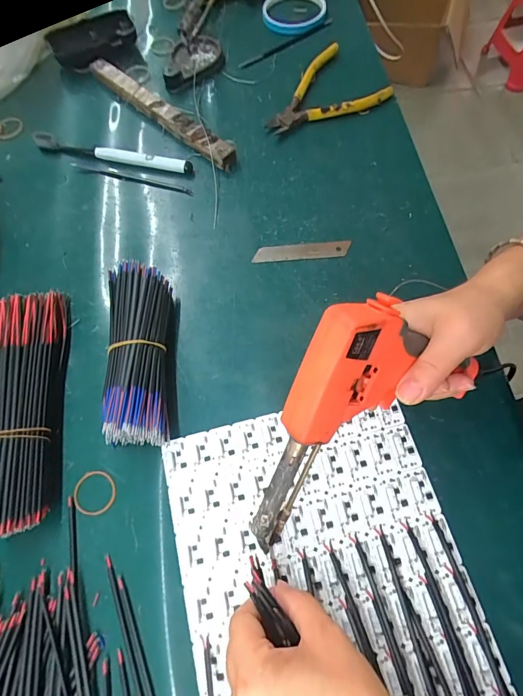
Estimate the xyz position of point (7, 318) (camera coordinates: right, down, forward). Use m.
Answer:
(-0.213, -0.025, 0.327)

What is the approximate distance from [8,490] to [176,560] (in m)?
0.132

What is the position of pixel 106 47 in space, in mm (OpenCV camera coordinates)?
(-181, -353, 457)

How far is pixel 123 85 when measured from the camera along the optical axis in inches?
17.42

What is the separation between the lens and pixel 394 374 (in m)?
0.245

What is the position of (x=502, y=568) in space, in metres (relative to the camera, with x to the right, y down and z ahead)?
(0.172, 0.158, 0.279)

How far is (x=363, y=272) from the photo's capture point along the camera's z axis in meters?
0.375

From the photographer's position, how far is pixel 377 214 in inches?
15.68

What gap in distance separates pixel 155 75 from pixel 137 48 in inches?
2.44

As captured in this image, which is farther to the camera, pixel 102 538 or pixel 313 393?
pixel 102 538

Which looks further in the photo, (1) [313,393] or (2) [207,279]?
(2) [207,279]

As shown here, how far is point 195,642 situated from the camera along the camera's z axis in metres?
0.268

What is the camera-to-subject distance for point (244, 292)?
1.220 ft

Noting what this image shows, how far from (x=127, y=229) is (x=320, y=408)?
0.287m

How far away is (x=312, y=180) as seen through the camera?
41.0 cm

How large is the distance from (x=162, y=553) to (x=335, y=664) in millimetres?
145

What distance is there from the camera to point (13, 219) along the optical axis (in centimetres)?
40.6

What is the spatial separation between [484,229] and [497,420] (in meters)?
1.393

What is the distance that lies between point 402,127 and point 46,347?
440 millimetres

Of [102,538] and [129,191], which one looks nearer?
[102,538]

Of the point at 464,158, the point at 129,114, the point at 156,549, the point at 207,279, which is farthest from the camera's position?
the point at 464,158

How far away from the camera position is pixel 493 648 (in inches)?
10.24

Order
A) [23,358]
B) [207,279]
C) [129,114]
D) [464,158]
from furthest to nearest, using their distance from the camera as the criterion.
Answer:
[464,158], [129,114], [207,279], [23,358]
